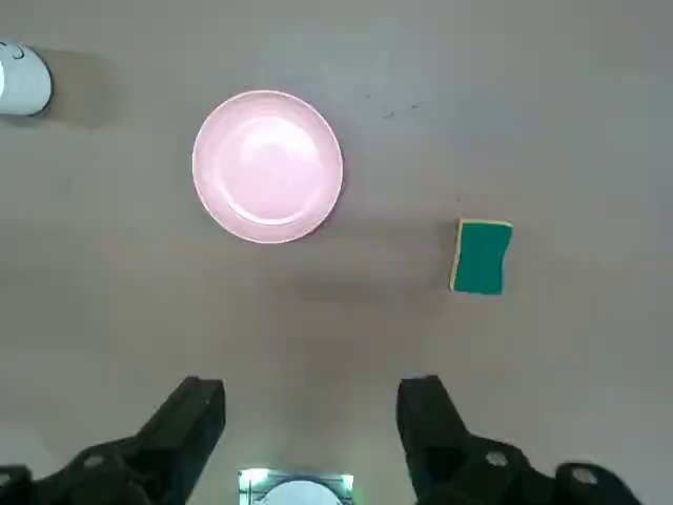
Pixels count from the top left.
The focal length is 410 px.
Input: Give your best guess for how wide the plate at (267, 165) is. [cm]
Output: About 20.0 cm.
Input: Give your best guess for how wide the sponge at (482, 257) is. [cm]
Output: About 6.8 cm.
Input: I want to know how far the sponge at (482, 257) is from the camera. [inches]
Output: About 22.0 in.
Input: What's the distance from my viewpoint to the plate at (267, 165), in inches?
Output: About 21.7 in.
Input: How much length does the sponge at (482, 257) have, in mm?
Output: About 102 mm.
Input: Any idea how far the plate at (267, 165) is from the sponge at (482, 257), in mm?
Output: About 319 mm.
